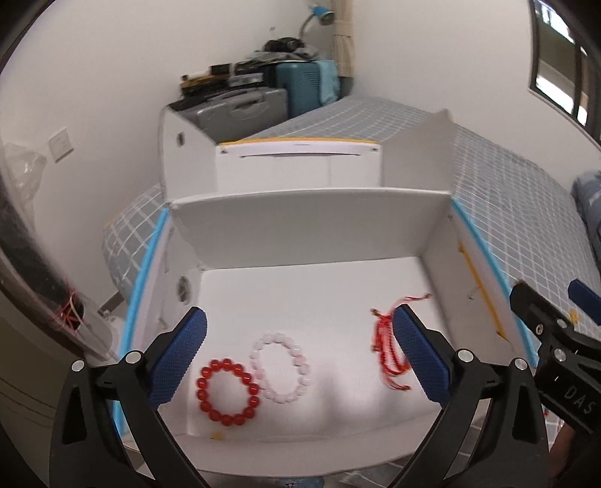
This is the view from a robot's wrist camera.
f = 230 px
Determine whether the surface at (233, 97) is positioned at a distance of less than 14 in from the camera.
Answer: No
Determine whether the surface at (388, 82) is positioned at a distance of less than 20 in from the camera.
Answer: No
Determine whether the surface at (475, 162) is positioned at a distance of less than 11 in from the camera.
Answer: No
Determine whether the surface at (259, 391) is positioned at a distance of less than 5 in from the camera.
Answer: No
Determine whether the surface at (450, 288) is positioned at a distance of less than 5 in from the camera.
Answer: No
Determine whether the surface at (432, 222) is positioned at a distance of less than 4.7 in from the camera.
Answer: No
